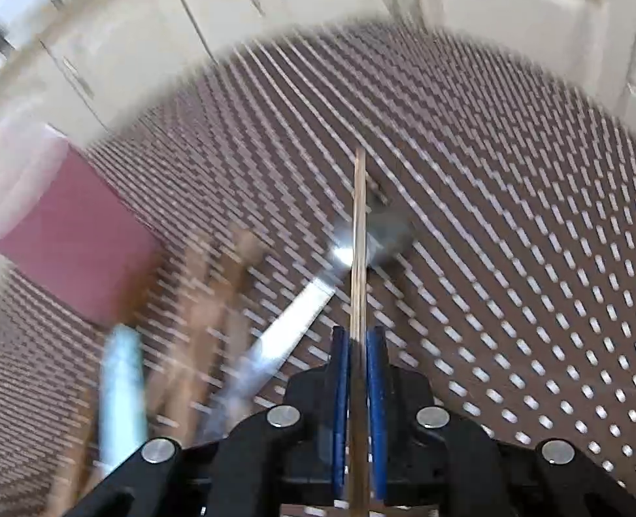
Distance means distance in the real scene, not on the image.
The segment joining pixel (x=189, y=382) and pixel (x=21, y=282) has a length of 10.7 in.
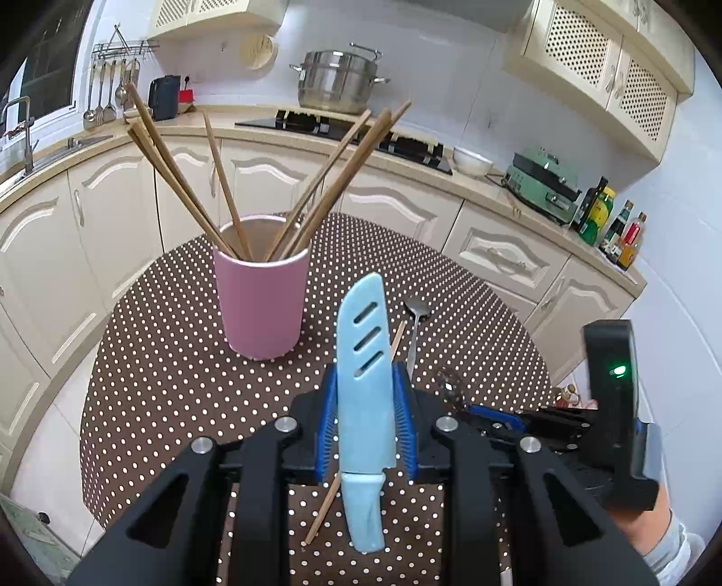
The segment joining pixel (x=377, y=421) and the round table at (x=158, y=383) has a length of 8.4 in.
